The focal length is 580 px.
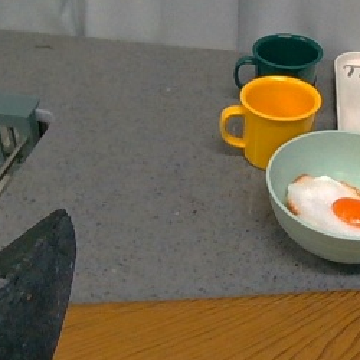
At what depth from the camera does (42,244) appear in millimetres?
91

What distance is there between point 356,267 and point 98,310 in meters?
0.201

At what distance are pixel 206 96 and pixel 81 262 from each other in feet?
0.918

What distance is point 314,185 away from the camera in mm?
495

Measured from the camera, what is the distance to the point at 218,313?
1.365ft

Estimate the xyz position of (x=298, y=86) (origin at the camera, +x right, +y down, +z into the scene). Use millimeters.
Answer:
(118, -92, 557)

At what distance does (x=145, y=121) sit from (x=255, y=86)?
136 mm

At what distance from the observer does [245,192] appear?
0.534 metres

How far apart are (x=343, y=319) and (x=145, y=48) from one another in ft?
1.591

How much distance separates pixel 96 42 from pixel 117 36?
30 millimetres

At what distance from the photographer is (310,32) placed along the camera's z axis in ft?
2.370

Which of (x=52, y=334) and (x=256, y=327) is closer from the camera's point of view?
(x=52, y=334)

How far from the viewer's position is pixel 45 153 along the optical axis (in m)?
0.593

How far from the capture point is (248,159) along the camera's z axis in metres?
0.572

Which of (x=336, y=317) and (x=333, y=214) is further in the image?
(x=333, y=214)

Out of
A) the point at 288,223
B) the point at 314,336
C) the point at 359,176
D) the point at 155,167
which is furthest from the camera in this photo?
the point at 155,167

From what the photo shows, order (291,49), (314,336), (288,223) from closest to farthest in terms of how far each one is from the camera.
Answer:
(314,336) → (288,223) → (291,49)

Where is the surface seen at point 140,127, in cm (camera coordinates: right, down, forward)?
(-4.1, -5.7, 62.5)

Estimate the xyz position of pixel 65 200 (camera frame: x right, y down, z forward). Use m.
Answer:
(-0.100, 0.017, 0.535)

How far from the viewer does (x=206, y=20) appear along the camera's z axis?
738 mm

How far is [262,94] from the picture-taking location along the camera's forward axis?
0.562 metres

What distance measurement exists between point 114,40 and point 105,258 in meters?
0.403

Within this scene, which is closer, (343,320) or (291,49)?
(343,320)
